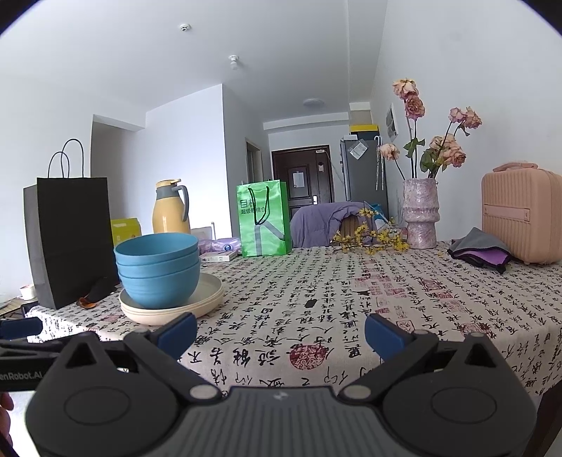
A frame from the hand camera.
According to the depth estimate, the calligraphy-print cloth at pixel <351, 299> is seventeen inches from the camera.
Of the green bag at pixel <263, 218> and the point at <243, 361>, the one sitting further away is the green bag at pixel <263, 218>.
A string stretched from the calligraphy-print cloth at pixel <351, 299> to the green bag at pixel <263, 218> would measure twenty-three inches.
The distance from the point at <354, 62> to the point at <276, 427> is one hundred thirty-five inches.
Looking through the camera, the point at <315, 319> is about fifteen inches away.
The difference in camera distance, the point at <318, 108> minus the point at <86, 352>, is one hundred fifty-nine inches.
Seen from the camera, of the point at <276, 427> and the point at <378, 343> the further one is the point at <378, 343>.
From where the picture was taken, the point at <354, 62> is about ninety-five inches away.
